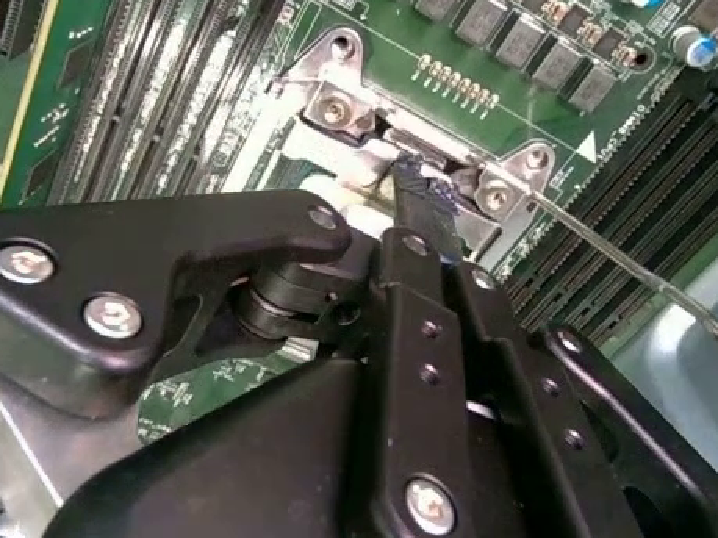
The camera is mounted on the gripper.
Please report the distance between the lens and the surface at x=110, y=322. Use cm. Format: JSON
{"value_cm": 7.0}
What's the camera's distance to the surface at x=502, y=133 (cm)? Format: JSON
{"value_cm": 15.2}
Give me the direct distance from the surface at x=57, y=468 to the surface at x=3, y=182. Use cm. Format: JSON
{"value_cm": 8.3}
Estimate how far from the lens the surface at x=235, y=423 is. Use cm. Format: JSON
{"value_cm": 7.0}
If I'm looking through this camera, how far away is the surface at x=3, y=182 (cm)? Format: JSON
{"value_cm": 12.6}
Is the surface at x=57, y=468 or the surface at x=83, y=69 the nearer one? Format: JSON
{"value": "surface at x=57, y=468"}
Is distance camera to the surface at x=376, y=200 smaller than 21 centimeters? Format: JSON
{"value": true}
